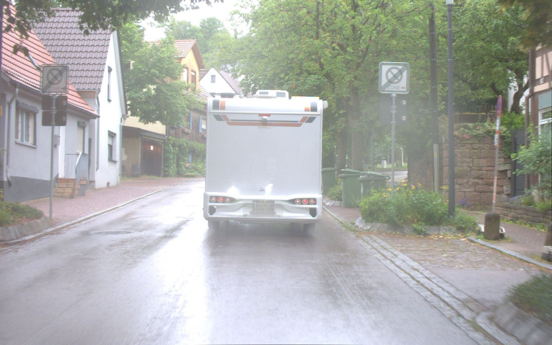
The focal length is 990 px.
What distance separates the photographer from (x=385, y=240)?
1838cm

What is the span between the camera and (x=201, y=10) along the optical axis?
58.3 ft

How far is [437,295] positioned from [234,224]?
758 centimetres

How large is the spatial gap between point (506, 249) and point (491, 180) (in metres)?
13.3

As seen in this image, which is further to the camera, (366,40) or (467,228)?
(366,40)

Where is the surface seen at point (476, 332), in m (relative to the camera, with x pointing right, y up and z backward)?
(1.79, -1.43, -8.72)

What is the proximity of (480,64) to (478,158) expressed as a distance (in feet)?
15.7

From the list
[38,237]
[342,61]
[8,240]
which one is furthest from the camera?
[342,61]

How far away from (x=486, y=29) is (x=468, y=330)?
25.0 m

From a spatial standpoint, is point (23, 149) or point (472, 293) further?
point (23, 149)

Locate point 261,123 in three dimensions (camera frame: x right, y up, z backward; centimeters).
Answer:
(-23, 84, -1818)

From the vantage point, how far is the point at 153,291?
36.3 ft

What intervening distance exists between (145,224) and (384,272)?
9.30 metres

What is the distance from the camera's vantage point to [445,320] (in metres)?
9.31

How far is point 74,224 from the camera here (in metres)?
21.2

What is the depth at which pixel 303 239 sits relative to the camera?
1800 cm

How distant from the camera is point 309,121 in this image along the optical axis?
18107 millimetres

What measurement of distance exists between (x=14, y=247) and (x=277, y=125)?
5.19 metres

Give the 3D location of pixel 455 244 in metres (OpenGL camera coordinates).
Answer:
(3.29, -1.36, -17.85)

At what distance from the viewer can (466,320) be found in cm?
924

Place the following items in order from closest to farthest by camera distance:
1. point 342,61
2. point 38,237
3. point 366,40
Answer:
point 38,237
point 342,61
point 366,40

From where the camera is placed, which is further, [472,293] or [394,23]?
[394,23]

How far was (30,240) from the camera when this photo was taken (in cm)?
1692
